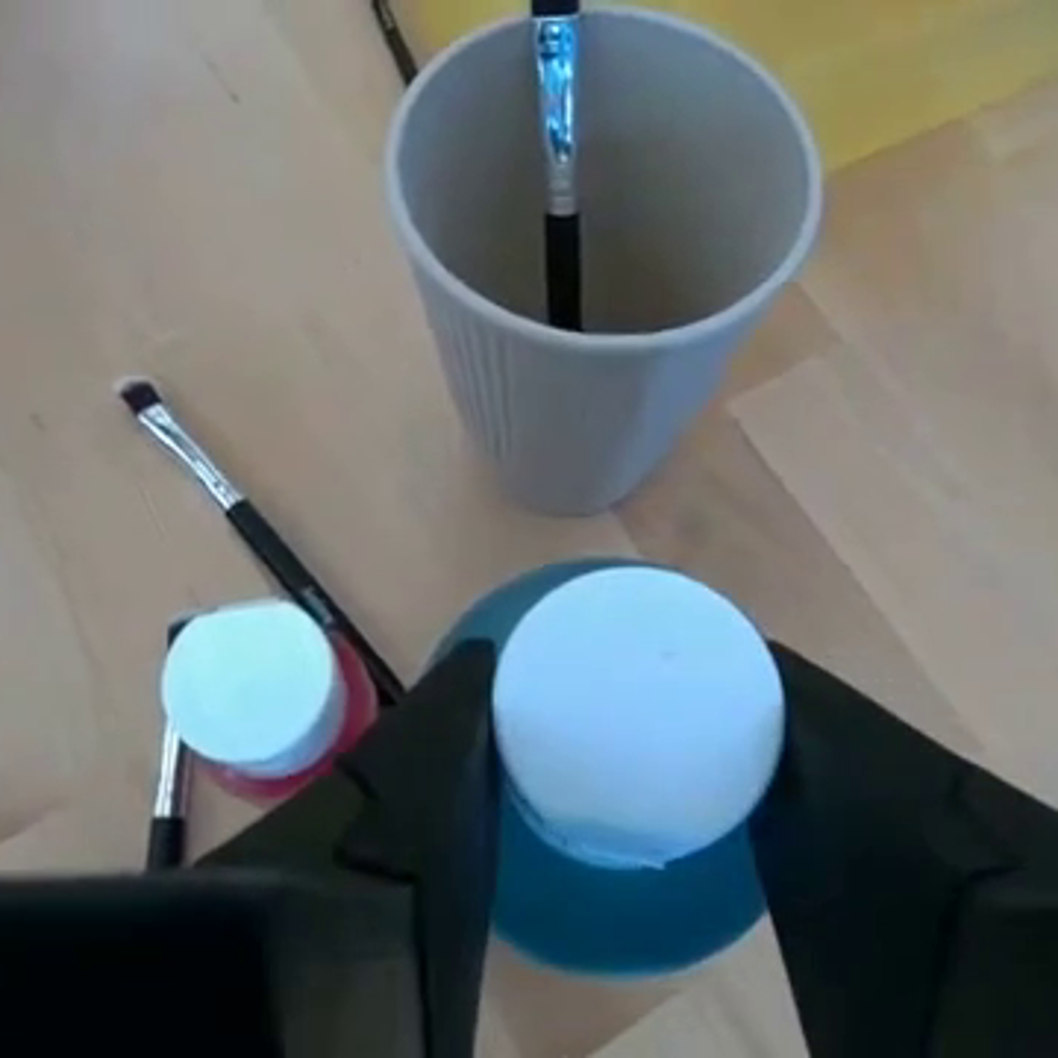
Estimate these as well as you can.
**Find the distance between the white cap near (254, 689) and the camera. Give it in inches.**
Around 5.8 inches

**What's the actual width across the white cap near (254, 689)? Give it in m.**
Around 0.027 meters

